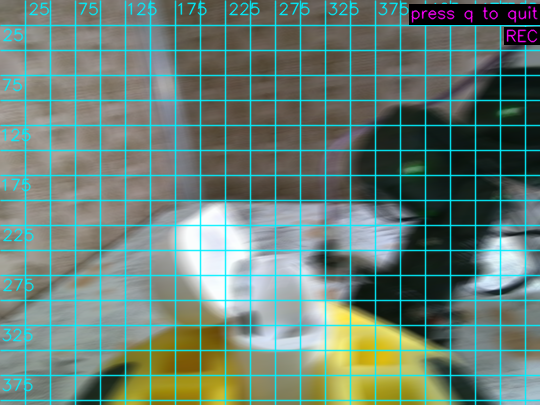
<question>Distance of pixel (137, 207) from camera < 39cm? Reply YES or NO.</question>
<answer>NO.</answer>
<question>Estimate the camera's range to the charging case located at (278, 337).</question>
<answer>Depth: 7.1cm.</answer>
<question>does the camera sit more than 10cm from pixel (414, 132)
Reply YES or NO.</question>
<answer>YES.</answer>
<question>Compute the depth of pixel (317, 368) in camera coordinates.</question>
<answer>6.6cm from the camera.</answer>
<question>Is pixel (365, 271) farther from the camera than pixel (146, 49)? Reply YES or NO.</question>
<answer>NO.</answer>
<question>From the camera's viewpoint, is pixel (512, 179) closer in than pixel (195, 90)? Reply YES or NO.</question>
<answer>YES.</answer>
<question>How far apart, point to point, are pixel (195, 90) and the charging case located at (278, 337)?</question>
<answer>79.1cm or so.</answer>
